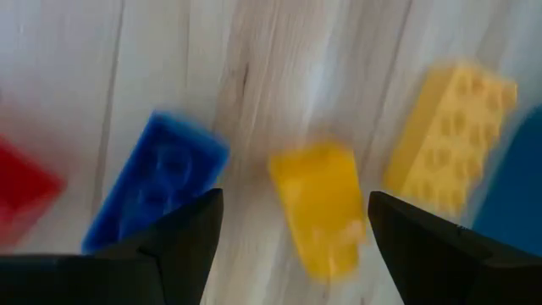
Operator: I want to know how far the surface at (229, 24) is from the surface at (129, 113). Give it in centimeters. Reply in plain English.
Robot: The surface at (129, 113) lies at a distance from the surface at (229, 24) of about 5.7 centimeters.
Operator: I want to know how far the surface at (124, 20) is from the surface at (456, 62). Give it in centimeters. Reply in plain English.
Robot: The surface at (456, 62) lies at a distance from the surface at (124, 20) of about 15.1 centimeters.
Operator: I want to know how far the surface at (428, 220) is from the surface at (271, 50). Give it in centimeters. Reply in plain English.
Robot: The surface at (271, 50) lies at a distance from the surface at (428, 220) of about 8.9 centimeters.
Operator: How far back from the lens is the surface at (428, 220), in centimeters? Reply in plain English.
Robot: The depth of the surface at (428, 220) is 7.8 centimeters.
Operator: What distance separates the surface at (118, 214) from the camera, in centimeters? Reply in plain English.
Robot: The surface at (118, 214) has a depth from the camera of 10.6 centimeters.
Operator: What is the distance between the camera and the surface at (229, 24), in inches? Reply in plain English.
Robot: The surface at (229, 24) sits 4.6 inches from the camera.
